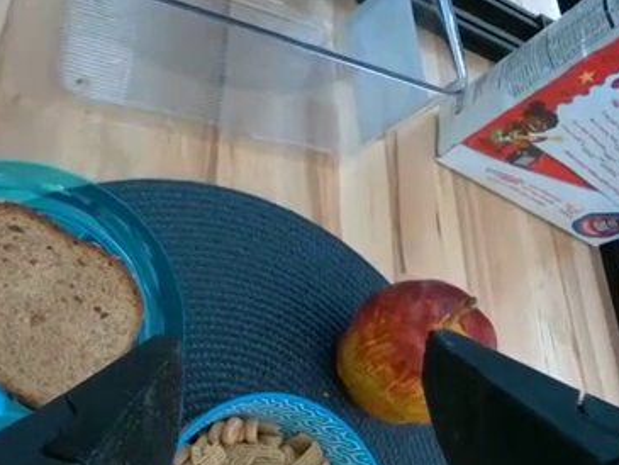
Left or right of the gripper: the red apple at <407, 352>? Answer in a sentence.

Relative to my fingers, the red apple at <407, 352> is on my right.

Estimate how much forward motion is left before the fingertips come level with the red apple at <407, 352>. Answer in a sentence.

Looking down the gripper's axis, the fingertips are behind the red apple at <407, 352> by 13.9 centimetres.

